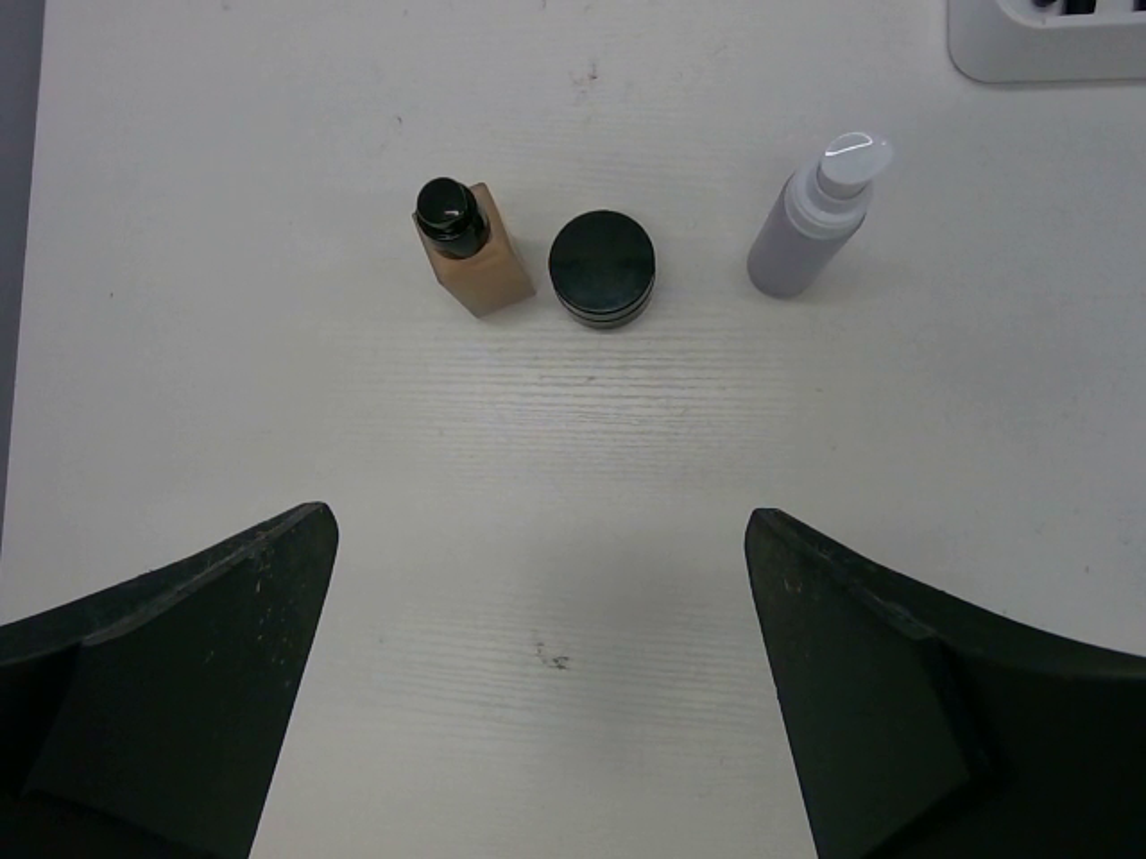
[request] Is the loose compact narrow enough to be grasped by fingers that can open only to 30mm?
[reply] no
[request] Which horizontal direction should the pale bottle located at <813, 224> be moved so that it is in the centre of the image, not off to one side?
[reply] left
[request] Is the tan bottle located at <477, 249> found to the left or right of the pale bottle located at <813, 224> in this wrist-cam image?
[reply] left
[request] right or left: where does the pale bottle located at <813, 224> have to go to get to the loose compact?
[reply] left
